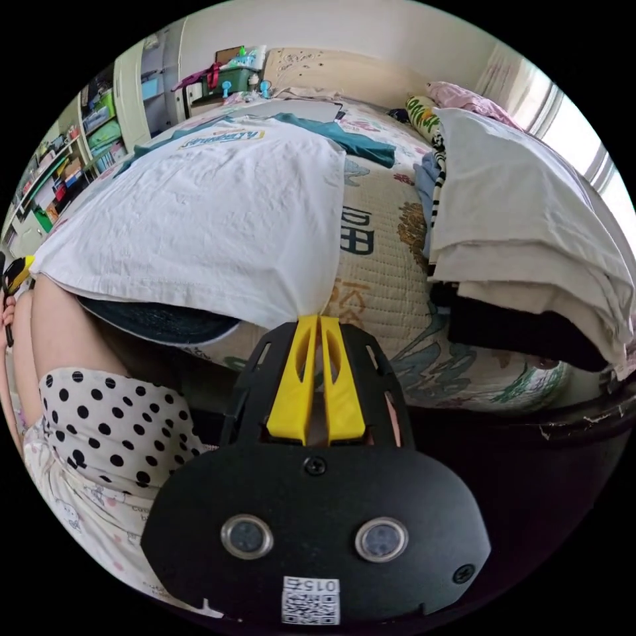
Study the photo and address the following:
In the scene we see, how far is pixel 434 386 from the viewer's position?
0.933 ft

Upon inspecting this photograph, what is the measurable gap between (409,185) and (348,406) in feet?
1.807

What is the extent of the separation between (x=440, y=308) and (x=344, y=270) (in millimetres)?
152

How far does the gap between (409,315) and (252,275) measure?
217 mm

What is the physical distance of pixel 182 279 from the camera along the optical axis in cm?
17.7

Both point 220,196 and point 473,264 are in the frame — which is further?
point 220,196

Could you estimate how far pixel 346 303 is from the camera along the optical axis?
0.797 feet

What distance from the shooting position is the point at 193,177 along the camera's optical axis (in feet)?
0.815

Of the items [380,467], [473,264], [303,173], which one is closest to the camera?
[380,467]

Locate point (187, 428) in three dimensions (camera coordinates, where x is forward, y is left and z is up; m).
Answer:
(0.310, 0.288, -0.230)

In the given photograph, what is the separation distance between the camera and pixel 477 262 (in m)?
0.148

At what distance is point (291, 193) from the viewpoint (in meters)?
0.251

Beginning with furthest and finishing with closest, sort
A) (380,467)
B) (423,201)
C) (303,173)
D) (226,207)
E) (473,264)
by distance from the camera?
1. (423,201)
2. (303,173)
3. (226,207)
4. (473,264)
5. (380,467)

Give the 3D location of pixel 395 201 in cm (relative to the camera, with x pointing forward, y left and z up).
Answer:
(33.3, -16.6, 26.1)

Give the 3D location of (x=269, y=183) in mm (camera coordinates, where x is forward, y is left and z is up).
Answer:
(256, 83, 235)

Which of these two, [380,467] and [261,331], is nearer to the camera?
[380,467]

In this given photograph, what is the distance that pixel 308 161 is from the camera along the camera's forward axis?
0.304 meters

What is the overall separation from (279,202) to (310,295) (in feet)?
0.501

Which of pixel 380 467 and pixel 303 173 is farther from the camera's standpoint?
pixel 303 173

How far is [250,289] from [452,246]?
0.783 feet

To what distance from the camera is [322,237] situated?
0.792 feet

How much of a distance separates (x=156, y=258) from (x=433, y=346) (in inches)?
16.07

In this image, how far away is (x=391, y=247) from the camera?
278 millimetres
